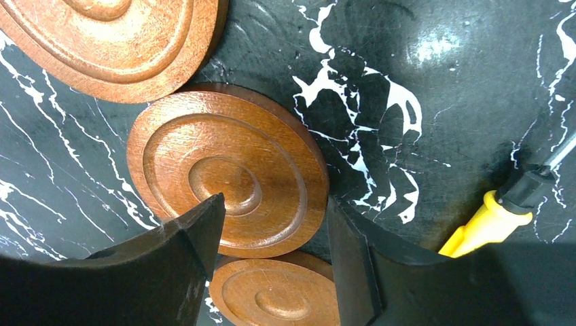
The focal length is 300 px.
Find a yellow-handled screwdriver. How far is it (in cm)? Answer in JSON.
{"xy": [505, 212], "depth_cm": 12.4}
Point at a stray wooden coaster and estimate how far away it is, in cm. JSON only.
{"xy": [217, 140], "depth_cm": 14.1}
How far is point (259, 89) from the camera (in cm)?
13.1
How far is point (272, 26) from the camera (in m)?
0.115
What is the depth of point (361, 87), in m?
0.122
